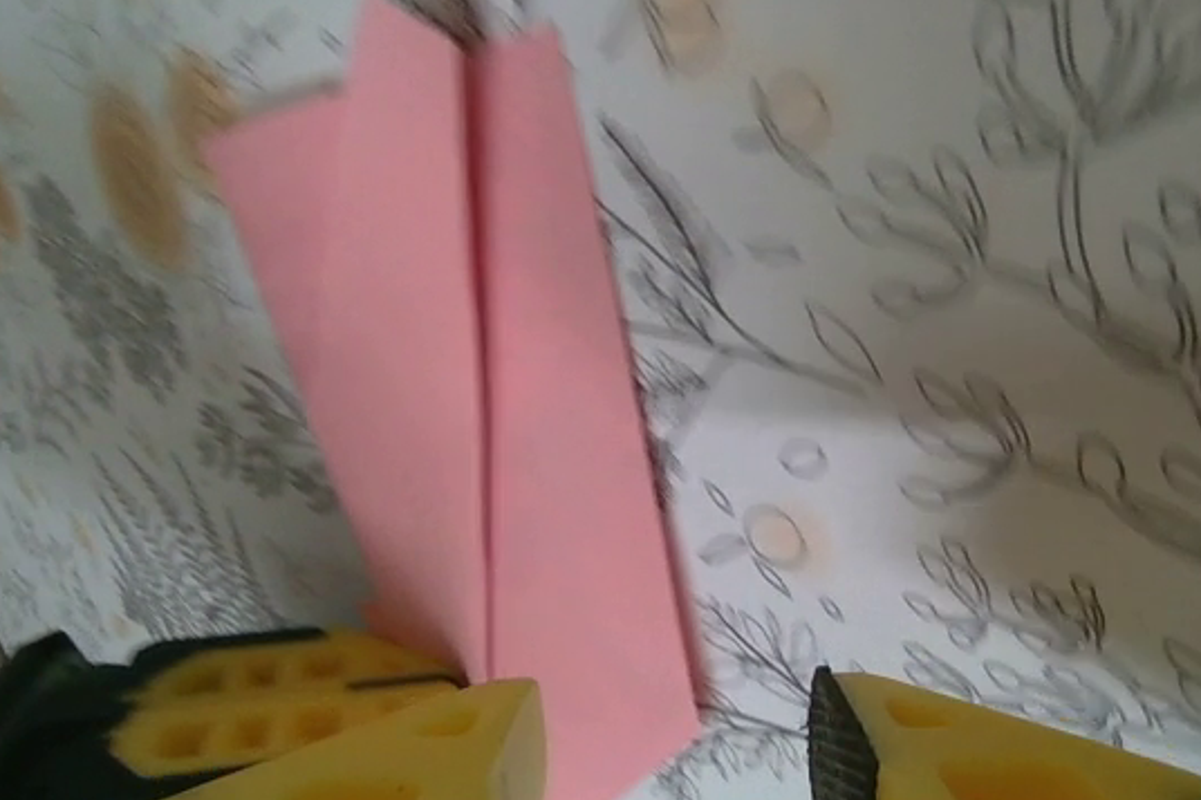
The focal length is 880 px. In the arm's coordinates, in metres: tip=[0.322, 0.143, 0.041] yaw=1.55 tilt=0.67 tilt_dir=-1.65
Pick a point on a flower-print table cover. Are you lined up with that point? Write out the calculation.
Flower-print table cover: at (987, 144)
Spot straight below the gripper: (821, 579)
Offset right in the picture ~ 0.015 m
Offset up in the picture ~ 0.056 m
Picture right, in the arm's axes = (cos(yaw), sin(yaw)) = (cos(1.55), sin(1.55)) = (0.021, 1.000)
Picture up, in the arm's axes = (-sin(yaw), cos(yaw)) = (-1.000, 0.021)
Move = offset right * picture right + offset up * picture up = 0.015 * (0.021, 1.000) + 0.056 * (-1.000, 0.021) = (-0.056, 0.016) m
Goal = tip + move = (0.322, 0.143) + (-0.056, 0.016) = (0.266, 0.159) m
Distance to move = sqrt((-0.056)**2 + 0.016**2) = 0.058 m
Lined up (within 0.02 m)? 0.058 >= 0.02, so no
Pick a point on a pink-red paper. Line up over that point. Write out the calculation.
Pink-red paper: at (413, 207)
Spot straight below the gripper: (821, 579)
Offset right in the picture ~ -0.074 m
Offset up in the picture ~ 0.040 m
Picture right, in the arm's axes = (cos(yaw), sin(yaw)) = (cos(1.55), sin(1.55)) = (0.021, 1.000)
Picture up, in the arm's axes = (-sin(yaw), cos(yaw)) = (-1.000, 0.021)
Move = offset right * picture right + offset up * picture up = -0.074 * (0.021, 1.000) + 0.040 * (-1.000, 0.021) = (-0.042, -0.073) m
Goal = tip + move = (0.322, 0.143) + (-0.042, -0.073) = (0.280, 0.070) m
Distance to move = sqrt((-0.042)**2 + (-0.073)**2) = 0.084 m
Lined up already (within 0.02 m)? 0.084 >= 0.02, so no
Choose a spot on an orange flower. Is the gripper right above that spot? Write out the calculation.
Orange flower: at (135, 173)
Spot straight below the gripper: (821, 579)
Offset right in the picture ~ -0.178 m
Offset up in the picture ~ 0.036 m
Picture right, in the arm's axes = (cos(yaw), sin(yaw)) = (cos(1.55), sin(1.55)) = (0.021, 1.000)
Picture up, in the arm's axes = (-sin(yaw), cos(yaw)) = (-1.000, 0.021)
Move = offset right * picture right + offset up * picture up = -0.178 * (0.021, 1.000) + 0.036 * (-1.000, 0.021) = (-0.040, -0.177) m
Goal = tip + move = (0.322, 0.143) + (-0.040, -0.177) = (0.282, -0.034) m
Distance to move = sqrt((-0.040)**2 + (-0.177)**2) = 0.181 m
Lined up (within 0.02 m)? 0.181 >= 0.02, so no
